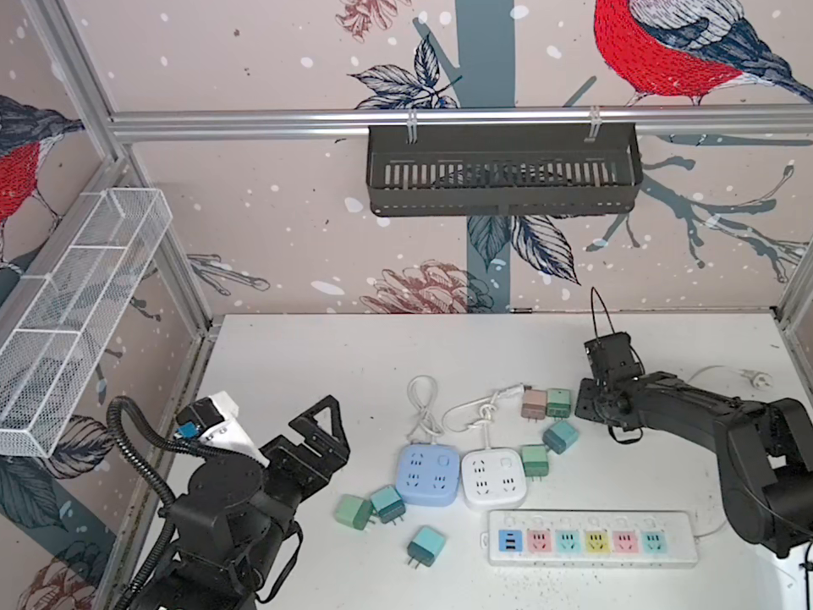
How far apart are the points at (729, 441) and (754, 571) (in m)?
0.148
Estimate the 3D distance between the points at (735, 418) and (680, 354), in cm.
61.6
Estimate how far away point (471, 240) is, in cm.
115.0
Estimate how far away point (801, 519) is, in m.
0.588
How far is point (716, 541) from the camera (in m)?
0.923
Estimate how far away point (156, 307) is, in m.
1.133
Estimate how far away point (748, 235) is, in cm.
114.1
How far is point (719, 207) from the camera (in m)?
1.102
